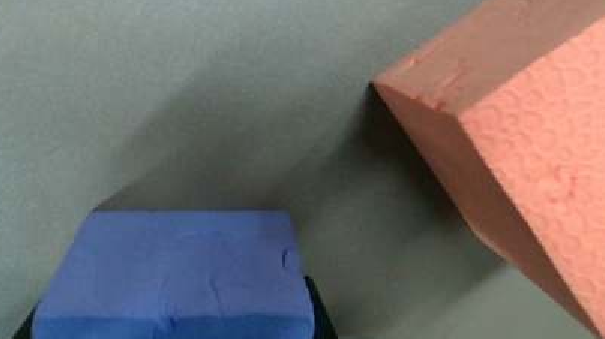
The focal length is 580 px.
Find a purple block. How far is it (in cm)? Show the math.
Pixel: (173, 333)
Edges: (32, 329), (313, 329)
Span in the image = 313 - 32 = 281 px
Physical span ≈ 5.8 cm
Depth = focal length · physical span / span in the image = 580 · 5.8 / 281 = 12.0 cm
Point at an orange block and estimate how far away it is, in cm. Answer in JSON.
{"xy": [550, 108], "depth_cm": 10.7}
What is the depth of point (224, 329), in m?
0.117
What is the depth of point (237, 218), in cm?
16.7
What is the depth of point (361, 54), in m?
0.165
